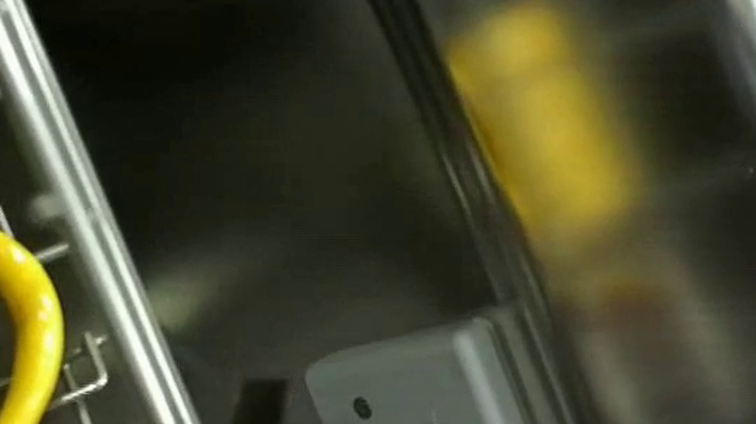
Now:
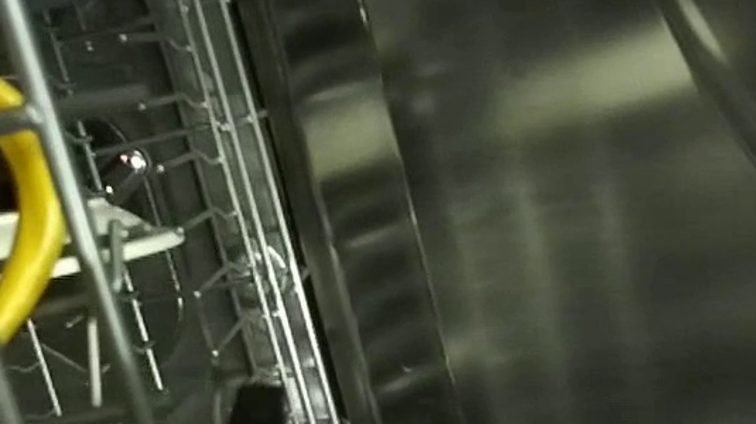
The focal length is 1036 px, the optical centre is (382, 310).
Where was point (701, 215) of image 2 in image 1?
hidden
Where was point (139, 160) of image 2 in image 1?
out of view
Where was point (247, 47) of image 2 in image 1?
out of view
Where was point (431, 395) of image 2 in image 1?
out of view
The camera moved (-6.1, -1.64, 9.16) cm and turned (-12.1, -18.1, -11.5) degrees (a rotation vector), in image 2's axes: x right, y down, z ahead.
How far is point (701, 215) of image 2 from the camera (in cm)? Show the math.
In image 1: hidden, so can't triangulate
Depth ≈ 58.0 cm
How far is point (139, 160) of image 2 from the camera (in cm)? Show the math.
In image 1: out of view, so can't triangulate
Depth ≈ 58.5 cm
